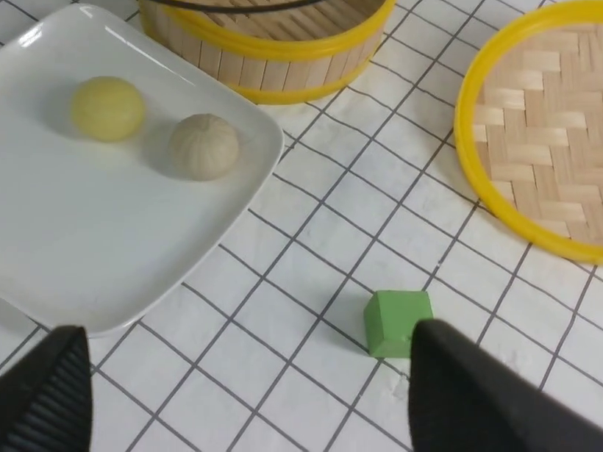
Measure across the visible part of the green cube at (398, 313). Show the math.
Actual size ≈ 4.3 cm
Edges: (398, 290), (398, 357)
Apparent size = 357 - 290 = 67 px
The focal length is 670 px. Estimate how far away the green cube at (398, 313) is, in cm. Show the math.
Distance from the camera = focal length · actual size / apparent size = 670 · 4.3 / 67 = 43.0 cm
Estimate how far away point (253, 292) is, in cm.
45.6
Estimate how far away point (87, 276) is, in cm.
44.7
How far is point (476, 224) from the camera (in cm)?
50.5
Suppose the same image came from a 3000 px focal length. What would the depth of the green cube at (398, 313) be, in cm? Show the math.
Distance from the camera = focal length · actual size / apparent size = 3000 · 4.3 / 67 = 192.5 cm
